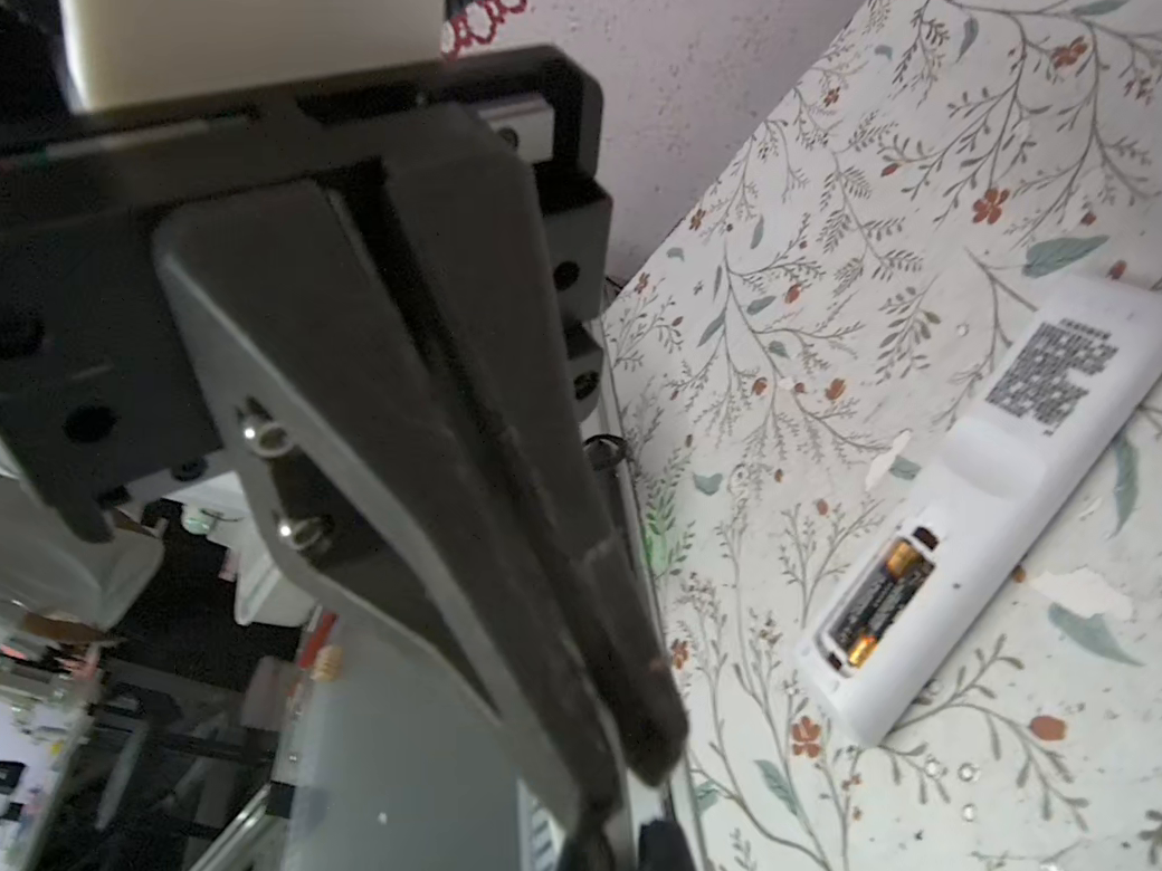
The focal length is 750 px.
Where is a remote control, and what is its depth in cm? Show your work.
Position in the image: (1108, 335)
Edge pixels: (825, 707), (1139, 289)
Size in the image = √((1139 − 825)² + (707 − 289)²) = 523 px
Actual size ≈ 17.7 cm
Depth = focal length × actual size / size in the image = 750 × 17.7 / 523 = 25.4 cm
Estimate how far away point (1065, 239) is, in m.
0.31
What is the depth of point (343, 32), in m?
0.11
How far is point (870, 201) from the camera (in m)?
0.41
